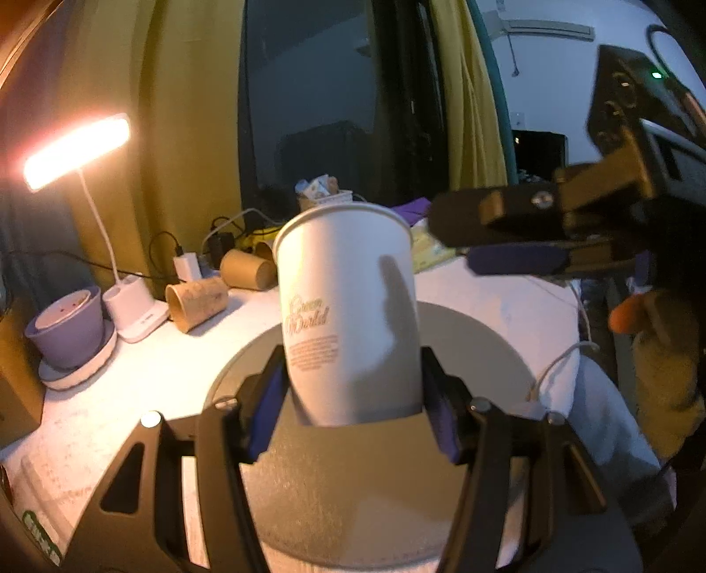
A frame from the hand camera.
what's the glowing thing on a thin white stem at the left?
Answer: It's a desk lamp that's switched on.
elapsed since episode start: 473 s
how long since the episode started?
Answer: 473 seconds
Answer this for the image: the spot at (210, 455) closer to the camera than the spot at (339, 346)? True or false?
Answer: true
The white paper cup seen at (349, 309) vs the spot at (382, 126), which is nearer the lens?
Answer: the white paper cup seen at (349, 309)
The spot at (136, 358) vs the spot at (258, 390): is the first one farther from the camera? True or false?
Answer: true
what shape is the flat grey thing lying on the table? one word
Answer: Round
Camera distance of the spot at (551, 374) (centimeters)?
Answer: 20.3cm
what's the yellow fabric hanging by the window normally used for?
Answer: It's a curtain, used to cover the window and block light.
